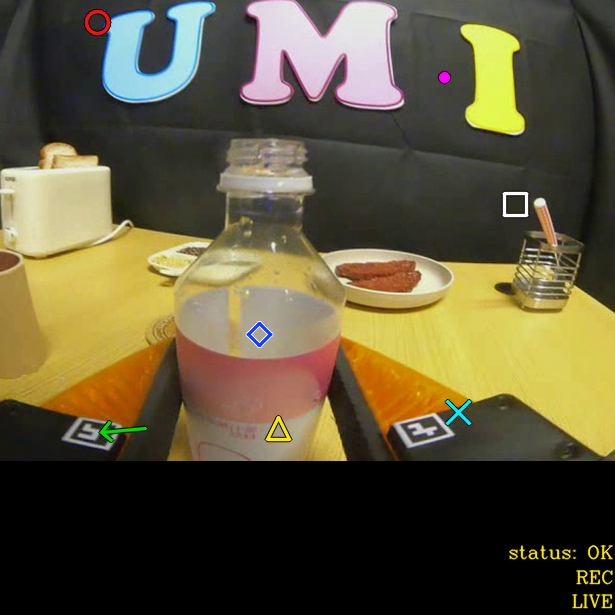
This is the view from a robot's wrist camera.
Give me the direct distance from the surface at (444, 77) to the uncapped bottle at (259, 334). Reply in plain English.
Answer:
I'd say 28.8 inches.
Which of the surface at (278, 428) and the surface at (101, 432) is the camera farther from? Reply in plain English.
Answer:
My answer is the surface at (278, 428).
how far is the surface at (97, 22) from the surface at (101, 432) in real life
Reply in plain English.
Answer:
Roughly 42.9 inches.
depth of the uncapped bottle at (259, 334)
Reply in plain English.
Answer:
About 3.9 inches from the camera.
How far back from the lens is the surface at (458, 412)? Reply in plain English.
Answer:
3.1 inches from the camera.
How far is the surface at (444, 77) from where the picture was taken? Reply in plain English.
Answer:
It's 24.6 inches away.
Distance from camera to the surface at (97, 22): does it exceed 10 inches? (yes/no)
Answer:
yes
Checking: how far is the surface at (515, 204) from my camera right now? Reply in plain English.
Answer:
Somewhere near 25.9 inches.
